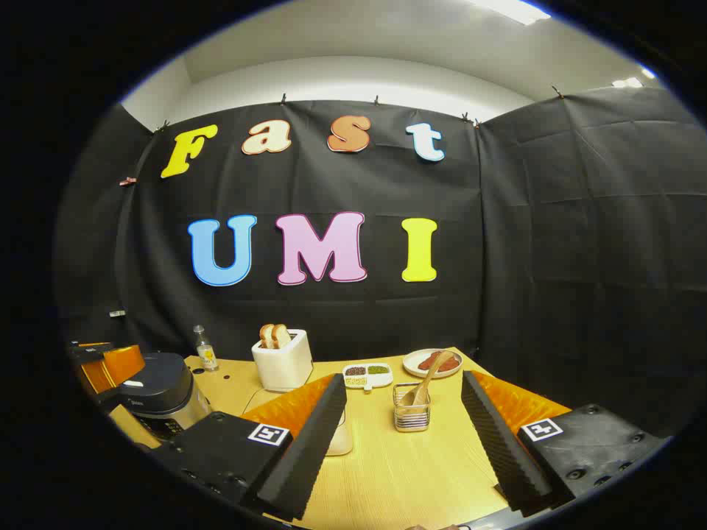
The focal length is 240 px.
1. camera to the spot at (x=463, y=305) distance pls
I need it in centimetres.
101.5 centimetres
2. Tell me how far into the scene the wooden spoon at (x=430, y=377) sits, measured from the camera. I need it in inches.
16.7 inches
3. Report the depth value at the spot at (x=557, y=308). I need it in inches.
27.4 inches
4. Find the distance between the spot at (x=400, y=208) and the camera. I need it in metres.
1.014 metres
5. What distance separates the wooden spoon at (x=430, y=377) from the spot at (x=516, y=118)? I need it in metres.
1.600 metres
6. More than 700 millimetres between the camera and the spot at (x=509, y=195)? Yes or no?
Yes
